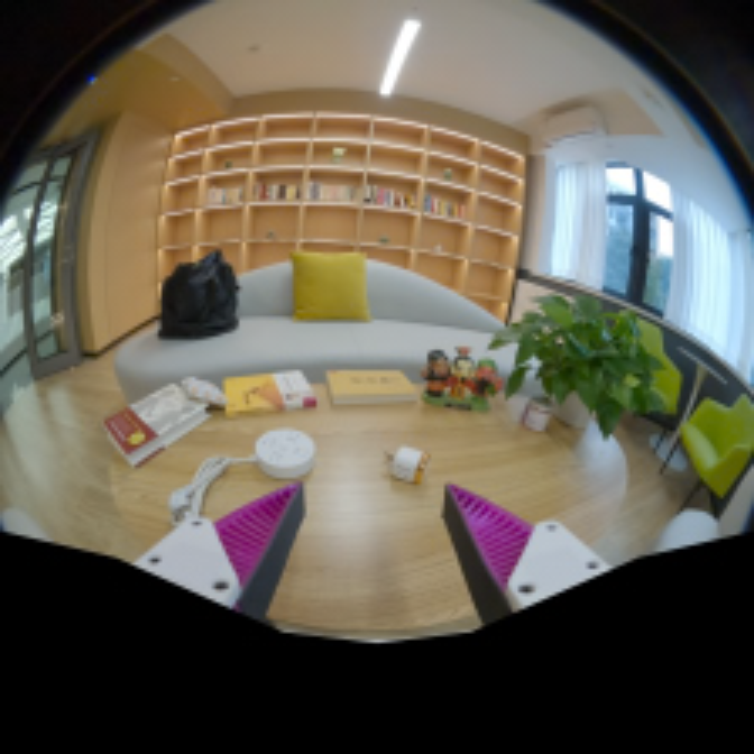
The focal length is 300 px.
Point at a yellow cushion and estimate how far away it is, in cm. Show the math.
Position in the image: (324, 287)
Endpoints: (294, 286), (365, 286)
Size in the image = 365 - 294 = 71 px
Real size ≈ 35.7 cm
Distance = focal length * real size / size in the image = 300 * 35.7 / 71 = 150.8 cm
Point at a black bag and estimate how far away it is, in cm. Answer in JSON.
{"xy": [200, 301], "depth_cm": 96.9}
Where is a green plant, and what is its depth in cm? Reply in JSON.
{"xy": [590, 351], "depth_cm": 51.2}
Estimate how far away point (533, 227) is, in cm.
265.0
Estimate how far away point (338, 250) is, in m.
2.691
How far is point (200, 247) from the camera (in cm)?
234.8
